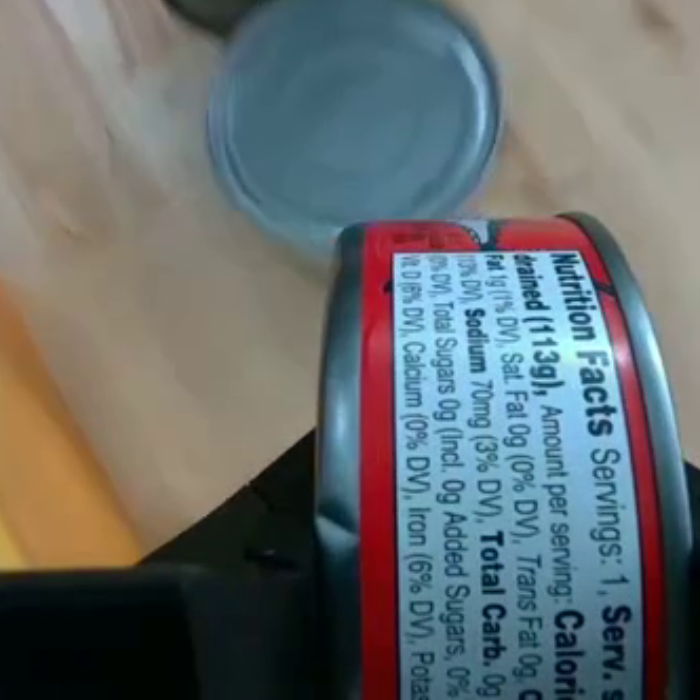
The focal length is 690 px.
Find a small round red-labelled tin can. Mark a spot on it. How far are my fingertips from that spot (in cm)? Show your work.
Where the fingertips would meet: pixel (475, 436), depth ≈ 10.9 cm
Small round red-labelled tin can: pixel (498, 448), depth ≈ 6.4 cm
Forward = object depth - fingertip depth = 6.4 - 10.9 = -4.5 cm
Right of the fingertips ≈ -0.2 cm
Down from the fingertips ≈ -0.7 cm
Distance = √(forward² + right² + down²) = √((-4.5)² + (-0.2)² + (-0.7)²) = 4.6 cm
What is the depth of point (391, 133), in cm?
19.4
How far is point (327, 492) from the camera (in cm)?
6.5
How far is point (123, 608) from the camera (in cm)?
3.5
